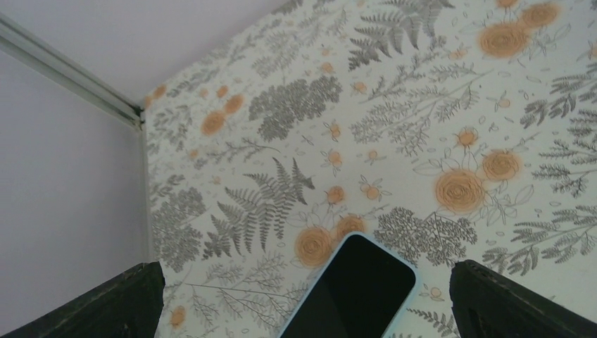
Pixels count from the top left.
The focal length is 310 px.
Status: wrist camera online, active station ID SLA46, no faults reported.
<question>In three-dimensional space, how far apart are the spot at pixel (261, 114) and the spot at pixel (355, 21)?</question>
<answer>18 cm or so.</answer>
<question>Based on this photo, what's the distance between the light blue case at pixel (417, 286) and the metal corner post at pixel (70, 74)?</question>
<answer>That's roughly 55 cm.</answer>
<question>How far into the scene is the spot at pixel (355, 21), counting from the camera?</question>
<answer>The camera is 41 cm from the spot at pixel (355, 21).</answer>
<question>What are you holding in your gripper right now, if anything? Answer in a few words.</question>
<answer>Nothing, the gripper is empty.</answer>
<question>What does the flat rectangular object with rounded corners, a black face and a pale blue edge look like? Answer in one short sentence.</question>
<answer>It looks like a smartphone.</answer>
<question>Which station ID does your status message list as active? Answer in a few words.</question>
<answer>Station ID SLA46</answer>
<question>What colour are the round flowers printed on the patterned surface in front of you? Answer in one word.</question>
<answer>Orange</answer>
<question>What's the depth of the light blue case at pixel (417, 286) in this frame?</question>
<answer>That's 25 cm.</answer>
